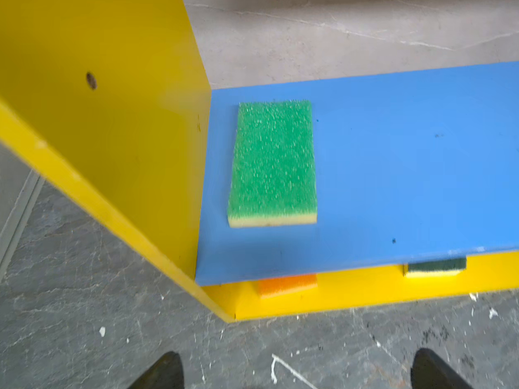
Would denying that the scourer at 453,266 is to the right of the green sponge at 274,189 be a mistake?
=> yes
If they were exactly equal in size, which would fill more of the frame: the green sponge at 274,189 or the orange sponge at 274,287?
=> the green sponge
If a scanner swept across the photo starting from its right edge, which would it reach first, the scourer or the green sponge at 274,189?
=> the scourer
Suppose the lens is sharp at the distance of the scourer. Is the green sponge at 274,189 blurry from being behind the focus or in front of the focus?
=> in front of the focus
